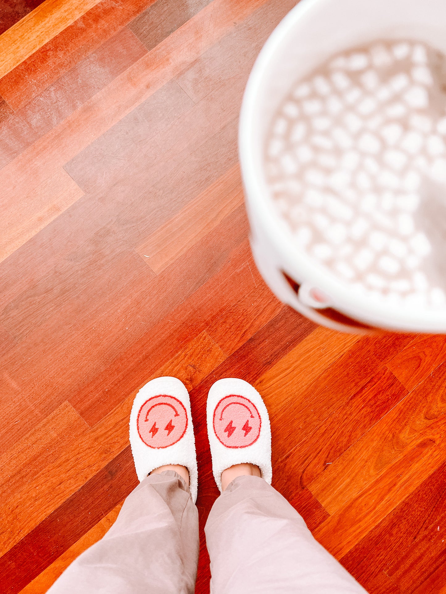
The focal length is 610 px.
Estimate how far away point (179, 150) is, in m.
0.99
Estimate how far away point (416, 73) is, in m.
0.53
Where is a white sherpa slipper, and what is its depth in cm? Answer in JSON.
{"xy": [163, 429], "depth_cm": 99.0}
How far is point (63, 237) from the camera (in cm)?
99.6
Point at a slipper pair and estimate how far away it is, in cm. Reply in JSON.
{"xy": [177, 432], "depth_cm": 99.4}
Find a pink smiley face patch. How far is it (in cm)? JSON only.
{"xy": [162, 421], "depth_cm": 99.1}
